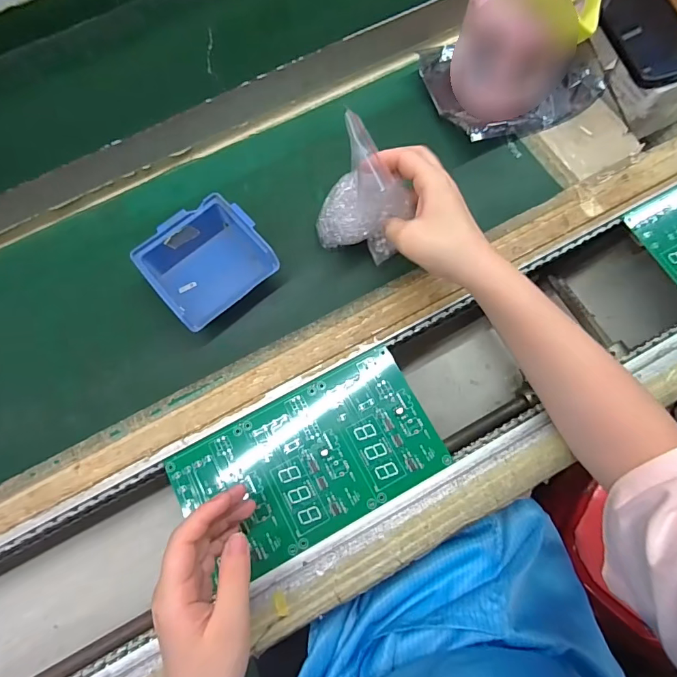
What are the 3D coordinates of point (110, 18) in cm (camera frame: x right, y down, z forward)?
(-79.4, -111.5, 150.5)

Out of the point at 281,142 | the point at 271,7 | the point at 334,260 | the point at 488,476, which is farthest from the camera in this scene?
the point at 271,7

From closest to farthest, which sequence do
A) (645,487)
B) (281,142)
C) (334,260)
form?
(645,487) → (334,260) → (281,142)

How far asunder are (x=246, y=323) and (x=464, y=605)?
0.349m

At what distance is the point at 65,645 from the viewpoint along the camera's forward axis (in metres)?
0.456

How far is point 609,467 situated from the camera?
0.337m

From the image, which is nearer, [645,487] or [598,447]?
[645,487]

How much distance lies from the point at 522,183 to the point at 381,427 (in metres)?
0.294

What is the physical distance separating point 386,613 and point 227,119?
0.547 m

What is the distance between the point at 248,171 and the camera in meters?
0.472

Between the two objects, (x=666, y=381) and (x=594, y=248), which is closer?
(x=666, y=381)

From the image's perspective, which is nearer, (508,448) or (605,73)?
(508,448)

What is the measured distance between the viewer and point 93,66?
5.204 ft

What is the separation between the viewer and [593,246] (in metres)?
0.532

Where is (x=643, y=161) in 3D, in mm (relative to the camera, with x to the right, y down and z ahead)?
(320, -186, 453)

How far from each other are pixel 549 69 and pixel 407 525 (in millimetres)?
432

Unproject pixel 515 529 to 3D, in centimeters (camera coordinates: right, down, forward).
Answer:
(20.3, 21.9, 49.3)

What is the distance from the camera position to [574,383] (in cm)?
33.4

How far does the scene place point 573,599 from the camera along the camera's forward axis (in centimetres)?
47.2

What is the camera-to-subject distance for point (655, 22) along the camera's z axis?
460 mm

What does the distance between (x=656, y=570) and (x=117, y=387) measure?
1.455 ft

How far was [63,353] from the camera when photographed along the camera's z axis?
16.86 inches

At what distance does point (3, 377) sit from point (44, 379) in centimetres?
4.2
